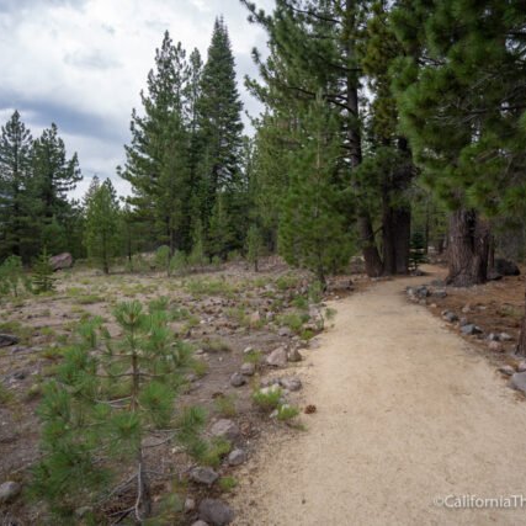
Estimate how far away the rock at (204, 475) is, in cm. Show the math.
Edges: (189, 471), (218, 479)
True span ≈ 22.7 cm
Apparent span = sqrt((218 - 189)^2 + (479 - 471)^2) = 30 px
Focal length ≈ 330 px
Depth = focal length * true span / apparent span = 330 * 22.7 / 30 = 249.7 cm
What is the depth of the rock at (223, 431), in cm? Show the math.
Edges: (210, 430), (240, 430)
True span ≈ 29.3 cm
Apparent span = 240 - 210 = 30 px
Depth = focal length * true span / apparent span = 330 * 29.3 / 30 = 322.3 cm
